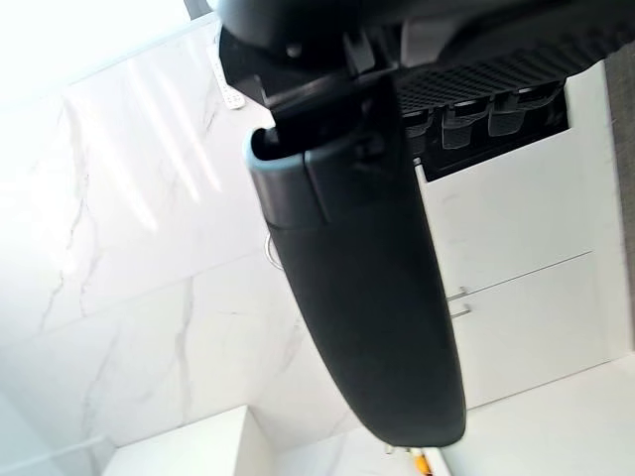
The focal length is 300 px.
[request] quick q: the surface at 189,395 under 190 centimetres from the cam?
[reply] Yep
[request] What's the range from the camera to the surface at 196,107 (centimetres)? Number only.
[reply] 72
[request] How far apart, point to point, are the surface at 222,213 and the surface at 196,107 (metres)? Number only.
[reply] 0.26
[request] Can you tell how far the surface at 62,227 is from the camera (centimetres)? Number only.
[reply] 78
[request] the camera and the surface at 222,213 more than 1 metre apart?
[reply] Nope
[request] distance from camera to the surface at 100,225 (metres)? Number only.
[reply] 0.79
